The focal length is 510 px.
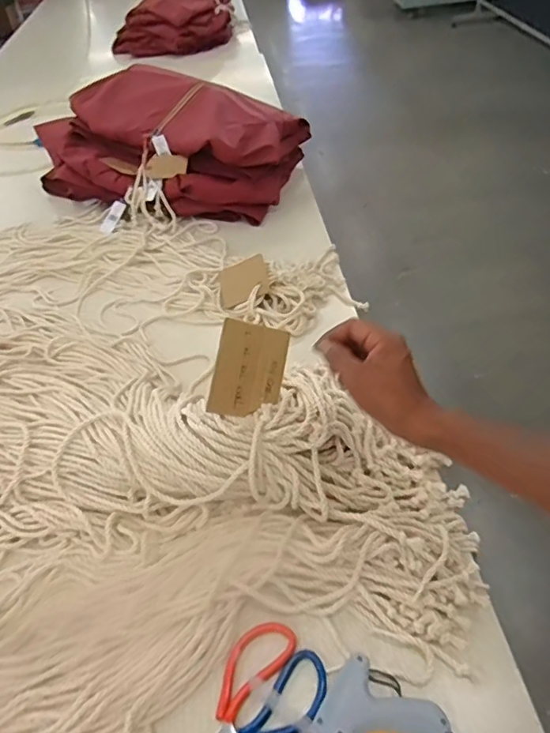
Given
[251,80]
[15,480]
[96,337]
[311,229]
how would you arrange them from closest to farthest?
[15,480] → [96,337] → [311,229] → [251,80]

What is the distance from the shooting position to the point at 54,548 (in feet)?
2.10

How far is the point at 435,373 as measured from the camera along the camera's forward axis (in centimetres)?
213.1

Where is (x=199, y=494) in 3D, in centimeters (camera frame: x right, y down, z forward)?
(-9.0, 15.2, 60.8)

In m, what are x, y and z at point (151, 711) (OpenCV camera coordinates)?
(-0.123, 0.343, 0.508)

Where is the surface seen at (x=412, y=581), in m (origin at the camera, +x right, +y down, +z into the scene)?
(0.151, 0.237, 0.561)

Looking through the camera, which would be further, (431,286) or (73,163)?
(431,286)

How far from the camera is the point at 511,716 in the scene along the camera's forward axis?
49.1 cm

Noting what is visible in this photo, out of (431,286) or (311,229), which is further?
(431,286)

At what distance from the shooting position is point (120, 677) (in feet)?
1.72

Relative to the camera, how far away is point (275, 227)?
112.6cm

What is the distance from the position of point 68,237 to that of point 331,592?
37.57 inches

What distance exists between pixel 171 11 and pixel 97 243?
1342 mm

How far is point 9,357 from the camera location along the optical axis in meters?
0.83

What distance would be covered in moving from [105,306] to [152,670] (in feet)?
2.12

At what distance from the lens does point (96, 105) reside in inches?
47.04

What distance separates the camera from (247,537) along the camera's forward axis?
1.949 ft

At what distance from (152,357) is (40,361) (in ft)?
0.60

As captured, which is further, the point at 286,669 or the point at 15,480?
the point at 15,480

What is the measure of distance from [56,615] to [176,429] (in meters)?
0.25

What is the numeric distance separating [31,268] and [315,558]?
85.1cm

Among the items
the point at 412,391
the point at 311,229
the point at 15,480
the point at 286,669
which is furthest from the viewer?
the point at 311,229

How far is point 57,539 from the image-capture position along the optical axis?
2.119 ft
